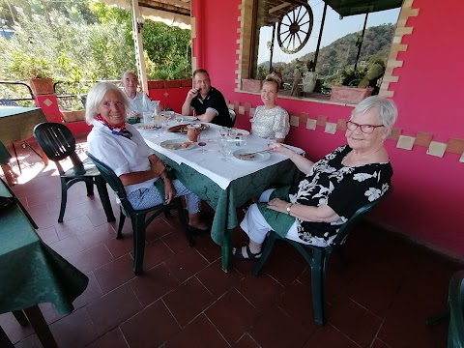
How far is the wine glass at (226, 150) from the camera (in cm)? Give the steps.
Opposite edges: (224, 140), (226, 160)
Actual size: about 14.2 cm
Apparent size = sqrt((226 - 224)^2 + (160 - 140)^2) = 20 px
Focal length: about 230 px
Depth = focal length * actual size / apparent size = 230 * 14.2 / 20 = 163.3 cm
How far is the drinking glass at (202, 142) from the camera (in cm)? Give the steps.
Opposite edges: (201, 132), (200, 151)
Actual size: about 15.0 cm
Apparent size = sqrt((201 - 200)^2 + (151 - 132)^2) = 19 px
Depth = focal length * actual size / apparent size = 230 * 15.0 / 19 = 181.6 cm
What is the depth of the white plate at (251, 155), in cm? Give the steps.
Opposite edges: (232, 154), (270, 155)
Actual size: about 25.4 cm
Apparent size = sqrt((270 - 232)^2 + (155 - 154)^2) = 38 px
Depth = focal length * actual size / apparent size = 230 * 25.4 / 38 = 153.7 cm
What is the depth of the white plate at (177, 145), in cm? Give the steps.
Opposite edges: (160, 144), (195, 144)
Actual size: about 26.4 cm
Apparent size = 195 - 160 = 35 px
Depth = focal length * actual size / apparent size = 230 * 26.4 / 35 = 173.5 cm
